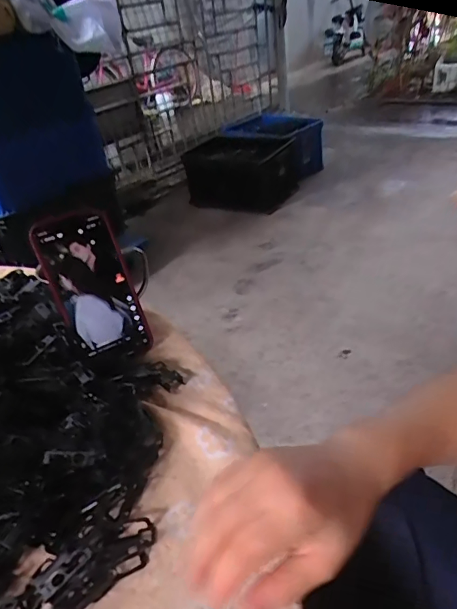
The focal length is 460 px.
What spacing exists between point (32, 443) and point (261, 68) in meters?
1.542

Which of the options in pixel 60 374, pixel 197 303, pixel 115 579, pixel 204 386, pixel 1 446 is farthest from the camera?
pixel 197 303

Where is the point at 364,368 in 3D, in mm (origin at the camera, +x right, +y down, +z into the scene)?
(454, 213, 1518)

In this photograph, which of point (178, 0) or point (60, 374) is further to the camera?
point (178, 0)

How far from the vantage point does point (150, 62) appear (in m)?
1.948

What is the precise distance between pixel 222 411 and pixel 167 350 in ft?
0.372

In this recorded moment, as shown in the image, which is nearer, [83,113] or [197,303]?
[83,113]

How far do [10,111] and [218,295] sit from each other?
880mm

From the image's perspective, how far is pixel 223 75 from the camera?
1.766 m

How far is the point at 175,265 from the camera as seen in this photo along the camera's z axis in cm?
184.2

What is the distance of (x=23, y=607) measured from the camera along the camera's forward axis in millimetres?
301

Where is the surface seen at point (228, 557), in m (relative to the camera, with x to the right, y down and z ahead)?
(0.000, 0.136, 0.243)

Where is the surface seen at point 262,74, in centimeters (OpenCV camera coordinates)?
(11.9, -79.5, 162.9)

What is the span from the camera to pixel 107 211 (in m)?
1.787

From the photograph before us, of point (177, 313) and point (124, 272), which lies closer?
point (124, 272)

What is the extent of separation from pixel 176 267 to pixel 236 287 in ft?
0.825

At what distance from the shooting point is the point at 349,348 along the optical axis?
1.567 m

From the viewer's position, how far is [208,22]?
1.560 meters

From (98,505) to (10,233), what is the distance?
1.456 m

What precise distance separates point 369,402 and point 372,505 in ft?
3.982

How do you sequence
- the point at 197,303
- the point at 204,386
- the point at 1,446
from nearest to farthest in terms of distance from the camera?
the point at 1,446, the point at 204,386, the point at 197,303

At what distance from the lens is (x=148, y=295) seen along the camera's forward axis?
1.632m

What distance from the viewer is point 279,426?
1329mm
